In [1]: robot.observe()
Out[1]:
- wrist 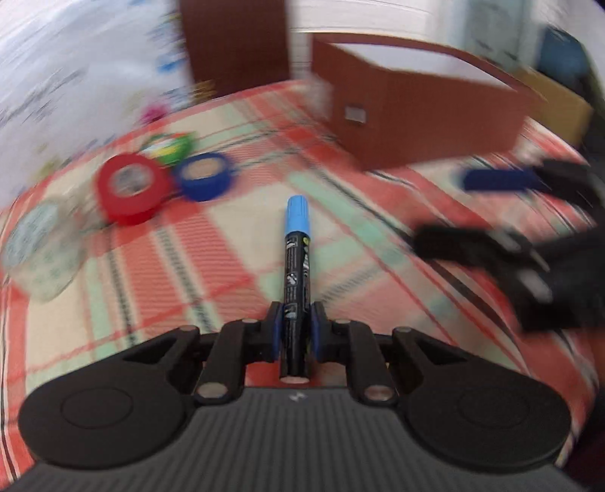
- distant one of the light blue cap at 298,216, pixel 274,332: The light blue cap at 298,216
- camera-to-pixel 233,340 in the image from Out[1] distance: 8.6 cm
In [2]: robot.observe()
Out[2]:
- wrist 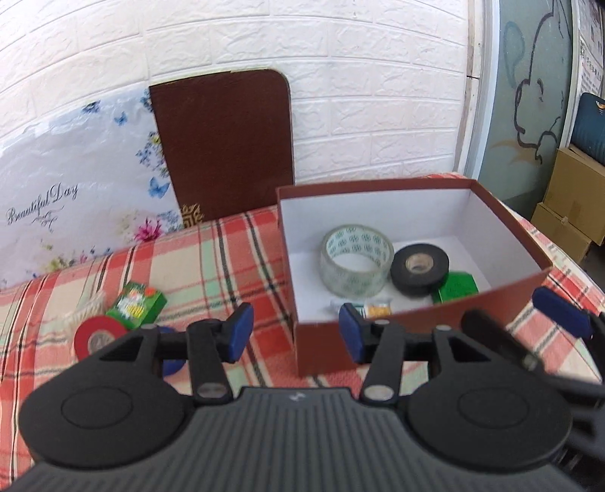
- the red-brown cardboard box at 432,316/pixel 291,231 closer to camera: The red-brown cardboard box at 432,316
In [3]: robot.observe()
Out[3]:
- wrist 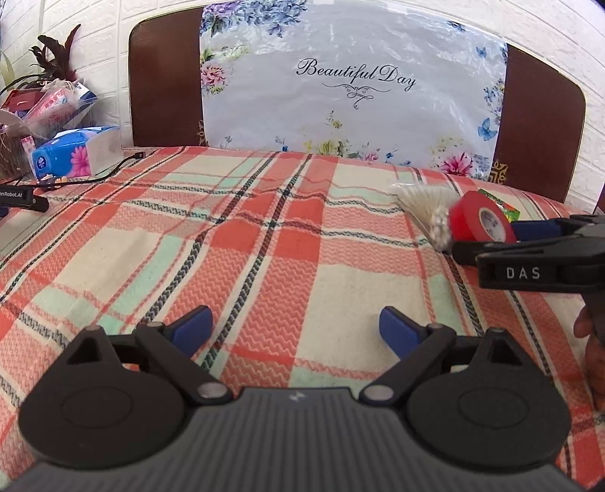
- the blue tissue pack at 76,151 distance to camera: 28.1 cm
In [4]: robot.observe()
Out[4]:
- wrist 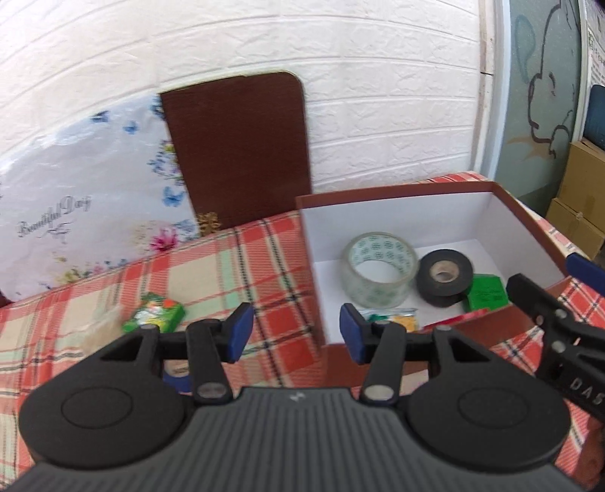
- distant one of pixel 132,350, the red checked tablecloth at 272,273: The red checked tablecloth at 272,273
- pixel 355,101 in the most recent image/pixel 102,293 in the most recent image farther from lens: Pixel 355,101 in the most recent image
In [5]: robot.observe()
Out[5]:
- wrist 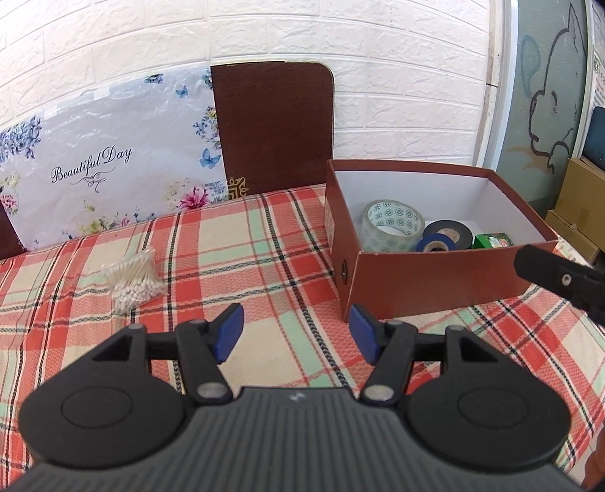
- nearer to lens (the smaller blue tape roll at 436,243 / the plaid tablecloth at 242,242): The smaller blue tape roll
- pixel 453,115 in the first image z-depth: 21.8 cm
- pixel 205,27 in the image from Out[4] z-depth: 28.9 cm
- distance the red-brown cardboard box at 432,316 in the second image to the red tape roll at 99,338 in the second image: 32.0 cm
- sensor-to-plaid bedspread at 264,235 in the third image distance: 21.3 cm
